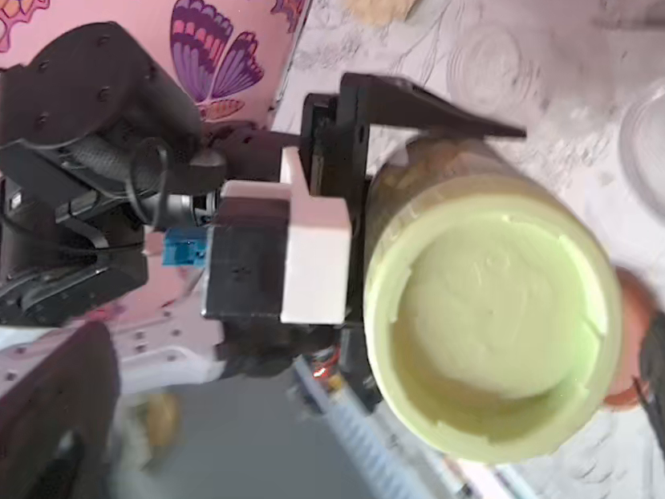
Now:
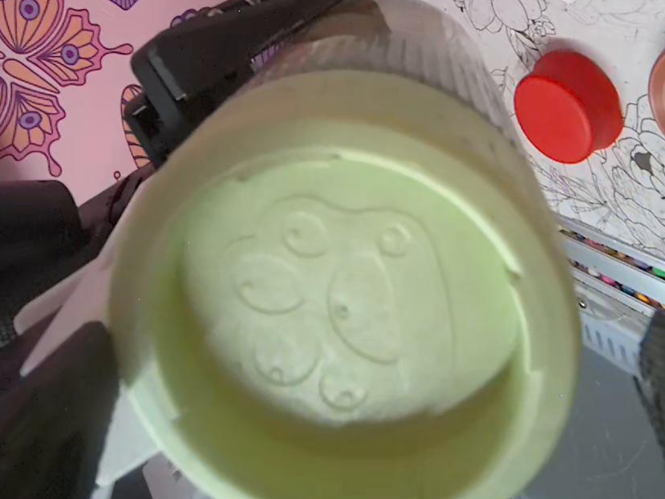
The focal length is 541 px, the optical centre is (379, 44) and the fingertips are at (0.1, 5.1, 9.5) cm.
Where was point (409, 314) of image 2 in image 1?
[523, 332]
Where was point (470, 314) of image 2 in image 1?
[551, 348]
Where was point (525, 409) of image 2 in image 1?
[567, 408]
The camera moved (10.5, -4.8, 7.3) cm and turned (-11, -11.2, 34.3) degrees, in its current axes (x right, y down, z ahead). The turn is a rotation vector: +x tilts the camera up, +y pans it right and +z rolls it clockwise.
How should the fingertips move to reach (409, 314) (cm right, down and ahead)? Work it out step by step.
Match in image 1: (523, 332)
Lens distortion: small
Corrected for the turn = (523, 332) rotated by (11, 11.2, -34.3) degrees = (742, 74)
Disparity in x = 742 − 409 = 333 px
Pixels from centre = 742 − 379 = 363 px
Depth = (focal length × move right − pixels from centre × move ahead) ÷ disparity = (541 × 10.5 − 363 × 7.3) ÷ 333 = (5680.5 − 2649.9) ÷ 333 = 3030.6 ÷ 333 = 9.1 cm
Right of the camera ≈ 0.5 cm
Down from the camera ≈ 4.2 cm
From the fingertips = (right, down, depth) − fingertips = (0.5, 4.2, 9.1) − (0.1, 5.1, 9.5) = (0.4, -0.9, -0.4) cm
Would the fingertips close on that exact spot? yes
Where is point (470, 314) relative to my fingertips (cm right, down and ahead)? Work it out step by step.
Match in image 1: (551, 348)
Lens distortion: small
Corrected for the turn = (551, 348) rotated by (11, 11.2, -34.3) degrees = (778, 72)
Disparity in x = 778 − 470 = 308 px
Pixels from centre = 778 − 379 = 399 px
Depth = (focal length × move right − pixels from centre × move ahead) ÷ disparity = (541 × 10.5 − 399 × 7.3) ÷ 308 = (5680.5 − 2912.7) ÷ 308 = 2767.8 ÷ 308 = 9.0 cm
Right of the camera ≈ 1.5 cm
Down from the camera ≈ 4.2 cm
From the fingertips = (right, down, depth) − fingertips = (1.5, 4.2, 9.0) − (0.1, 5.1, 9.5) = (1.4, -0.9, -0.5) cm
Would the fingertips close on that exact spot? maybe
